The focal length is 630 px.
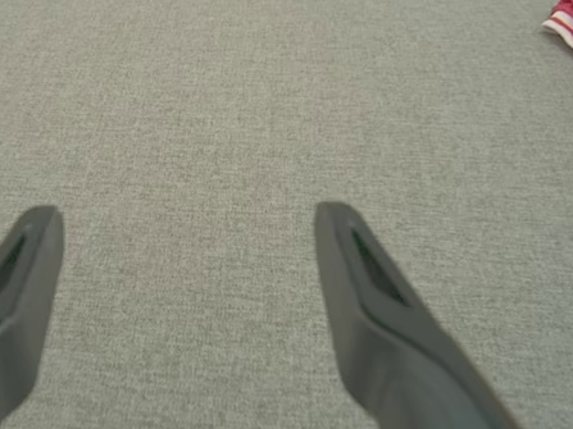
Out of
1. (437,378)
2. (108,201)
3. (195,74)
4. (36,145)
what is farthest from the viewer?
(195,74)

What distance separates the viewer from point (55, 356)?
200 millimetres

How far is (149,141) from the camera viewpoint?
0.269 metres

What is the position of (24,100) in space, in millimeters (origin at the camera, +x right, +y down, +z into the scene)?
(-125, -55, 287)

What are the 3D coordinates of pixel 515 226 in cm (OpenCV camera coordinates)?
(8.2, 0.4, 25.1)

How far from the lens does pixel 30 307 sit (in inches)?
3.30

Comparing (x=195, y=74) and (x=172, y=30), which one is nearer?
(x=195, y=74)

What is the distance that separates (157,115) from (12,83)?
82mm

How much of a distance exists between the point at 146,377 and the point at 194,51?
0.610 ft

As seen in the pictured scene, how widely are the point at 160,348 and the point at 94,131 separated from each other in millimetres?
114

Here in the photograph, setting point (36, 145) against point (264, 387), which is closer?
point (264, 387)

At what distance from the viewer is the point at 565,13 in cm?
35.4

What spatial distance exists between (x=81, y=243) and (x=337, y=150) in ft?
0.370

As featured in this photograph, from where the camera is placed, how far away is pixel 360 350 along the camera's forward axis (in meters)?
0.090

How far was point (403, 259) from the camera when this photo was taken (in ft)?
0.773

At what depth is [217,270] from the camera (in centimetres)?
22.5

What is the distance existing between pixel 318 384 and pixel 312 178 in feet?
0.288

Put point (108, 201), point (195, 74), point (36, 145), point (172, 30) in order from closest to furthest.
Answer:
point (108, 201) < point (36, 145) < point (195, 74) < point (172, 30)

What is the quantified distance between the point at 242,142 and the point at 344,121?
0.047m

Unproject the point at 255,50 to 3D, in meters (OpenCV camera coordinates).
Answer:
(-0.016, -0.085, 0.327)

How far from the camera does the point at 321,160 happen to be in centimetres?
26.7

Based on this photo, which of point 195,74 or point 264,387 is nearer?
point 264,387

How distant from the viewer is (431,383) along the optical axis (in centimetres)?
8.0
